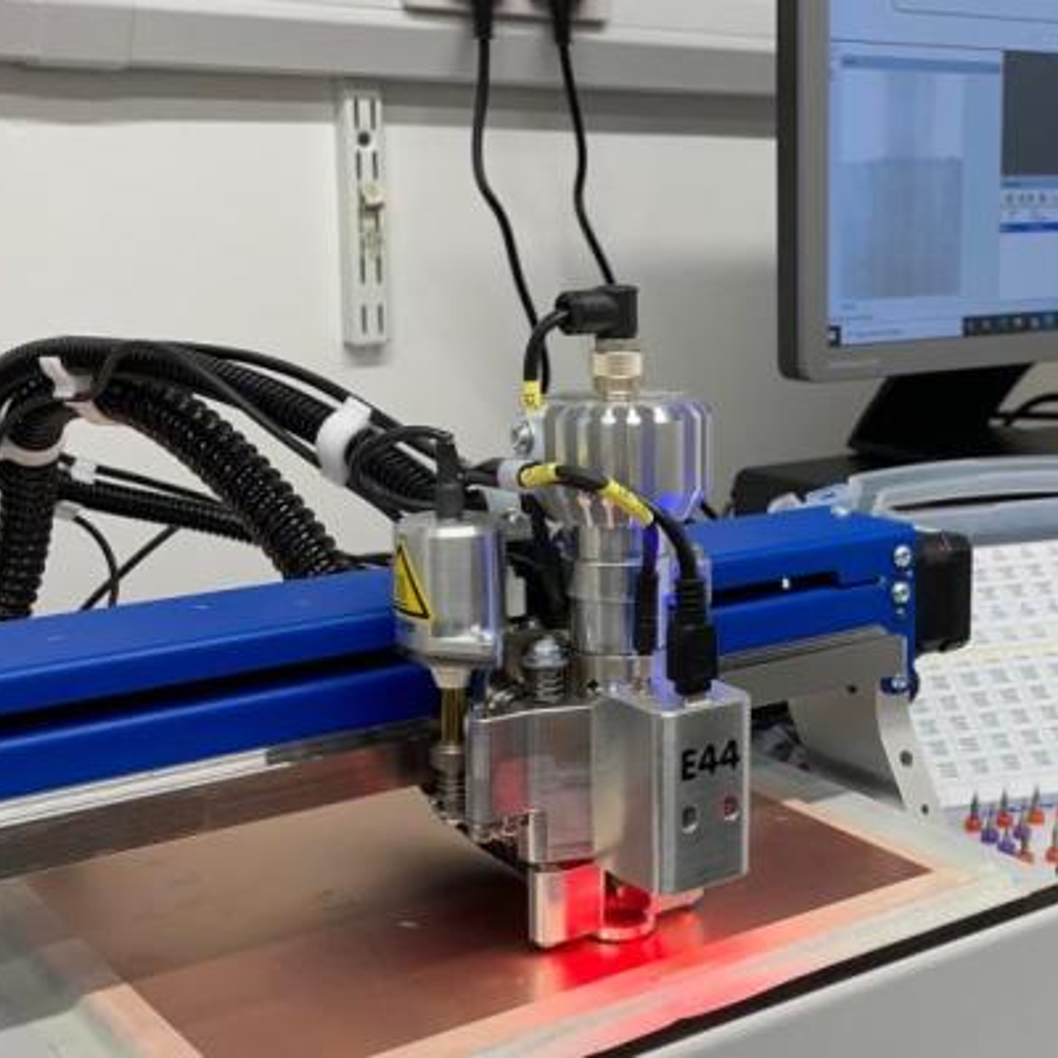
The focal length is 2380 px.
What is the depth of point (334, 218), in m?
1.364
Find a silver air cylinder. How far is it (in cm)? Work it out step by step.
Location: (607, 530)
Edges: (604, 686), (633, 347)
Span in the image = sqrt((633 - 604)^2 + (686 - 347)^2) = 340 px
Real span ≈ 11.0 cm
Distance from the camera = focal length * real span / span in the image = 2380 * 11.0 / 340 = 77.0 cm
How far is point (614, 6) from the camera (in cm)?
143.4
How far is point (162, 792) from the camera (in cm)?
75.6
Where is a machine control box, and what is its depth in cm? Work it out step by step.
Location: (673, 786)
Edges: (670, 694), (675, 892)
Span in the image = sqrt((675 - 670)^2 + (892 - 694)^2) = 198 px
Real span ≈ 6.4 cm
Distance from the camera = focal length * real span / span in the image = 2380 * 6.4 / 198 = 76.9 cm
